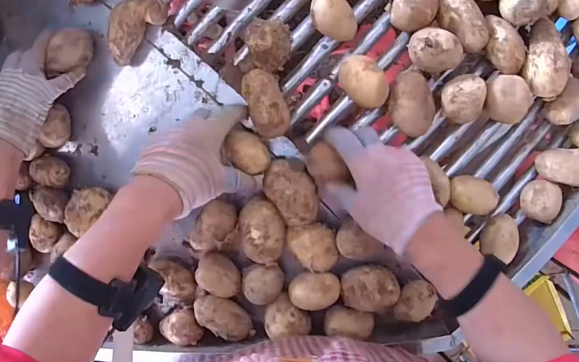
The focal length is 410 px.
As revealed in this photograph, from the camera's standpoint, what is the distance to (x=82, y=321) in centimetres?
29.6

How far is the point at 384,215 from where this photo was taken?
39.0 cm

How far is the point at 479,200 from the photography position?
450 millimetres

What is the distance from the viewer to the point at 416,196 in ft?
1.27

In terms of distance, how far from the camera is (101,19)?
45.0cm

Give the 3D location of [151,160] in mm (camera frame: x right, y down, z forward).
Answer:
(-126, -19, 361)

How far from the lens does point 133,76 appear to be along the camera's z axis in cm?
46.8

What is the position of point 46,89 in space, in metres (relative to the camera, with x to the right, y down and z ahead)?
(-0.276, -0.110, 0.402)

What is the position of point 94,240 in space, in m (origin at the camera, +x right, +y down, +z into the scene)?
(-0.160, 0.050, 0.308)

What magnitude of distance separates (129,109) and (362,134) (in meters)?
0.28

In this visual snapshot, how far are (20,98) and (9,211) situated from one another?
13.5cm

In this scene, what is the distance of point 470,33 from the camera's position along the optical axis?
40.6 centimetres

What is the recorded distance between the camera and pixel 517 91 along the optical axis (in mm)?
418

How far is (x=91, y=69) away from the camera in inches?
18.66
